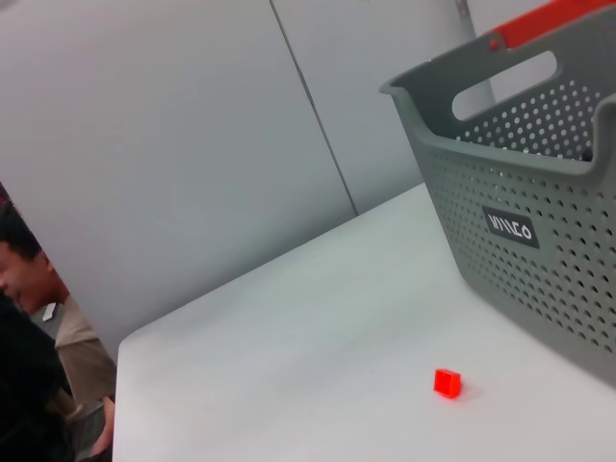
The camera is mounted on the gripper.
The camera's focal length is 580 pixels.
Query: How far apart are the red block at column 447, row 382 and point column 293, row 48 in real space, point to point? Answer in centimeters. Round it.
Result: 52
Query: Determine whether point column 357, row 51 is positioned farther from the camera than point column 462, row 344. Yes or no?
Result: yes
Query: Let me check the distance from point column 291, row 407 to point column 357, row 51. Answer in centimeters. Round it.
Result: 51
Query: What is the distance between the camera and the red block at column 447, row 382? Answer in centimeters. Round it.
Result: 42
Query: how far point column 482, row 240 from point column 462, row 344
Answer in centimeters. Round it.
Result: 9
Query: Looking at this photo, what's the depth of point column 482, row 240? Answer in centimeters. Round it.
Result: 44
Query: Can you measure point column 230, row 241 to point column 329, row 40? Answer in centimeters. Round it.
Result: 30
